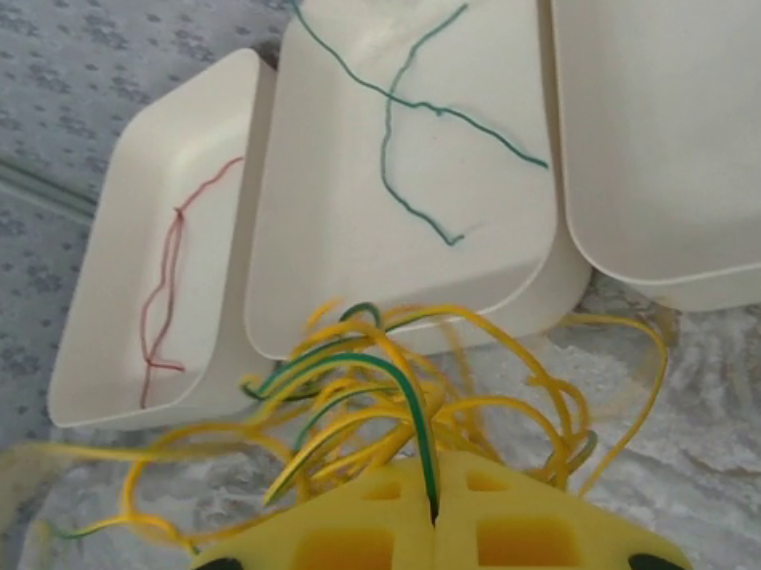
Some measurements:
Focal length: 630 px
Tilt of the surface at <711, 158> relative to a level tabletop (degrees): 2 degrees
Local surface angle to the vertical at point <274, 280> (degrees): 3 degrees
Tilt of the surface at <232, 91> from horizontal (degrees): 76 degrees
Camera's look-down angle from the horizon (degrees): 46 degrees
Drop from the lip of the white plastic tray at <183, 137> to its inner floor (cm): 7.4 cm
